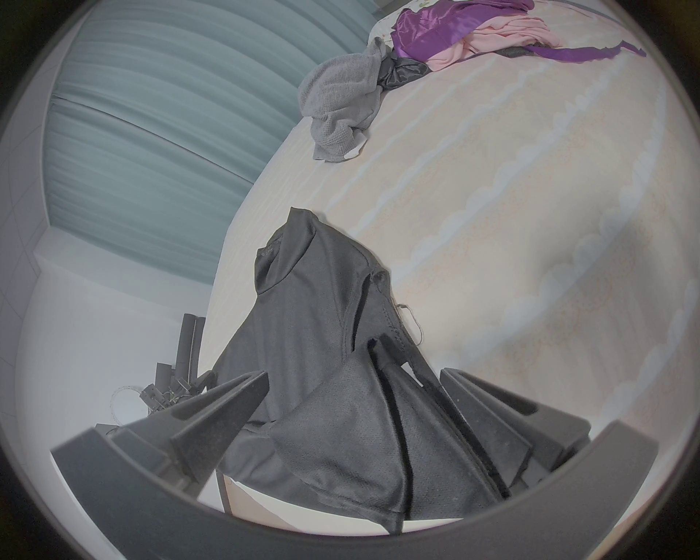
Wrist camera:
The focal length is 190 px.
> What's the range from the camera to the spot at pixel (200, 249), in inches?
Approximately 66.3 in
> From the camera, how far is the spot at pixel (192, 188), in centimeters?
Approximately 114.2 cm
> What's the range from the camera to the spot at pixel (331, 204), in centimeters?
Approximately 25.3 cm
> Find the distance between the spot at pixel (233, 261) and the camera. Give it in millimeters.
Approximately 654 mm
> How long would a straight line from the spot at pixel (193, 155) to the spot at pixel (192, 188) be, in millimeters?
Approximately 288 mm
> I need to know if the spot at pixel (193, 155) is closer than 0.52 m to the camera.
No
